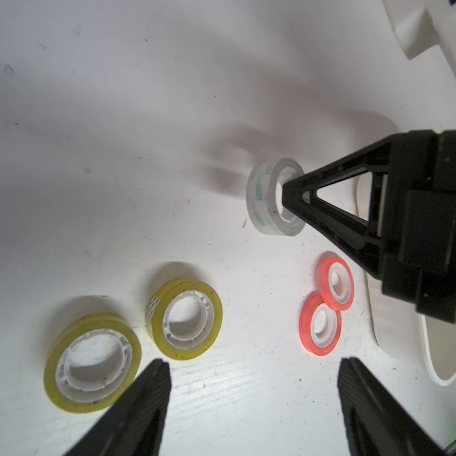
Operator: With a tolerance of 4 cm, is the gripper pointed at the tape seen at <94, 358>? Return a boolean.
Robot: False
Operator: What forward advance puts the fingertips level with the tape seen at <94, 358>? Report lengths in centimeters. Just the number.
Robot: 4.0
